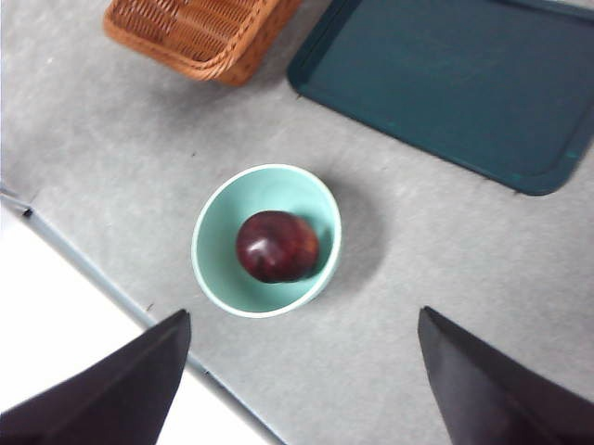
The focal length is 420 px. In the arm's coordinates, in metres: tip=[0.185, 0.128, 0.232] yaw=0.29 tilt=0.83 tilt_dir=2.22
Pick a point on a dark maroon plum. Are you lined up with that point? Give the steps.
Dark maroon plum: at (277, 246)
Going straight down, the gripper lands at: (406, 367)
Offset right in the image: about -0.076 m
Offset up in the image: about 0.080 m
Image right, in the arm's axes = (cos(yaw), sin(yaw)) = (cos(0.29), sin(0.29)) = (0.958, 0.286)
Image up, in the arm's axes = (-sin(yaw), cos(yaw)) = (-0.286, 0.958)
Move = offset right * image right + offset up * image up = -0.076 * (0.958, 0.286) + 0.080 * (-0.286, 0.958) = (-0.096, 0.055) m
Target = tip + move = (0.185, 0.128) + (-0.096, 0.055) = (0.089, 0.183) m
Length of the move = sqrt((-0.096)^2 + 0.055^2) = 0.111 m
Lined up (within 0.02 m)? 0.111 >= 0.02, so no
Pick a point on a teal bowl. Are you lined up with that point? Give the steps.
Teal bowl: at (273, 185)
Going straight down, the gripper lands at: (406, 367)
Offset right in the image: about -0.091 m
Offset up in the image: about 0.141 m
Image right, in the arm's axes = (cos(yaw), sin(yaw)) = (cos(0.29), sin(0.29)) = (0.958, 0.286)
Image up, in the arm's axes = (-sin(yaw), cos(yaw)) = (-0.286, 0.958)
Move = offset right * image right + offset up * image up = -0.091 * (0.958, 0.286) + 0.141 * (-0.286, 0.958) = (-0.128, 0.109) m
Target = tip + move = (0.185, 0.128) + (-0.128, 0.109) = (0.057, 0.237) m
Length of the move = sqrt((-0.128)^2 + 0.109^2) = 0.168 m
Lined up (within 0.02 m)? 0.168 >= 0.02, so no
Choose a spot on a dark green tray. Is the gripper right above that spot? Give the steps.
Dark green tray: at (479, 82)
Going straight down, the gripper lands at: (406, 367)
Offset right in the image: about 0.080 m
Offset up in the image: about 0.223 m
Image right, in the arm's axes = (cos(yaw), sin(yaw)) = (cos(0.29), sin(0.29)) = (0.958, 0.286)
Image up, in the arm's axes = (-sin(yaw), cos(yaw)) = (-0.286, 0.958)
Move = offset right * image right + offset up * image up = 0.080 * (0.958, 0.286) + 0.223 * (-0.286, 0.958) = (0.013, 0.237) m
Target = tip + move = (0.185, 0.128) + (0.013, 0.237) = (0.198, 0.365) m
Length of the move = sqrt(0.013^2 + 0.237^2) = 0.237 m
Lined up (within 0.02 m)? 0.237 >= 0.02, so no
